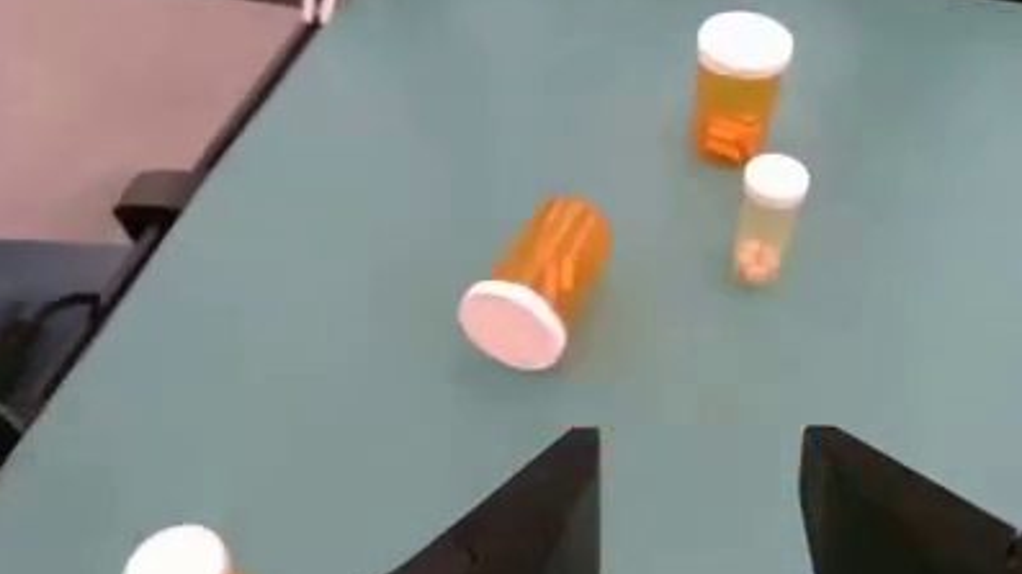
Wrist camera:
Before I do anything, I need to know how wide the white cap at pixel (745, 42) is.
The physical width of the white cap at pixel (745, 42) comes out to 4.5 centimetres.
